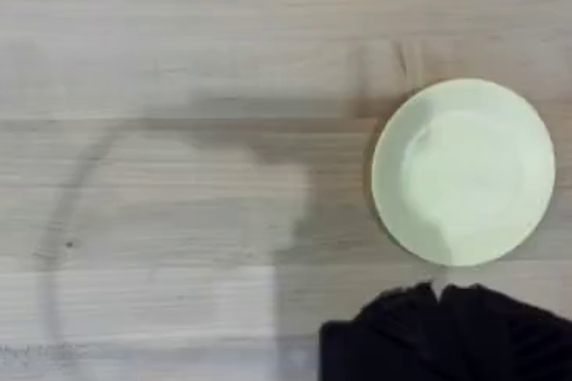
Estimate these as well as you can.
[request] Planning a pinch grasp on the cream plate: how wide is it? Report lengths in centimetres.
[reply] 11.4
[request] What distance separates the cream plate from the camera? Report lengths in centimetres.
[reply] 35.4
